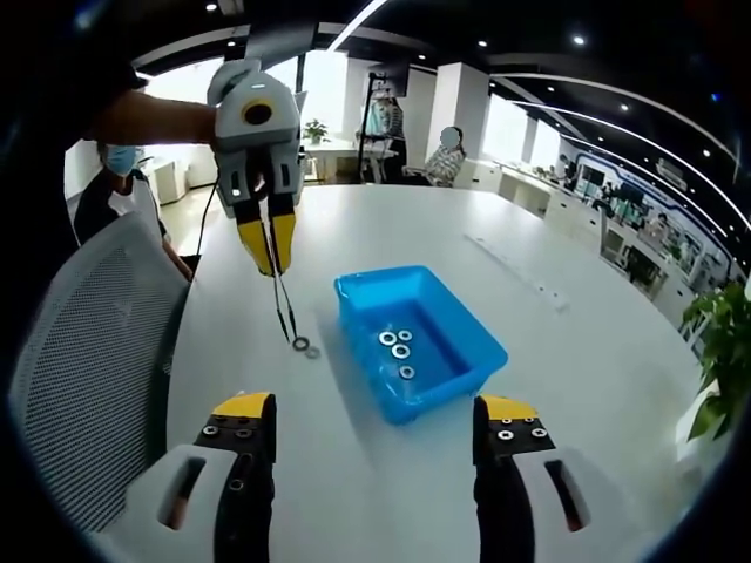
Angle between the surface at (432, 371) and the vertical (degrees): 89°
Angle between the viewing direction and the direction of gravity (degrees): 55°
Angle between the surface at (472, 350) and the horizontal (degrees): 82°
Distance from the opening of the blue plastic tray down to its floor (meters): 0.050 m
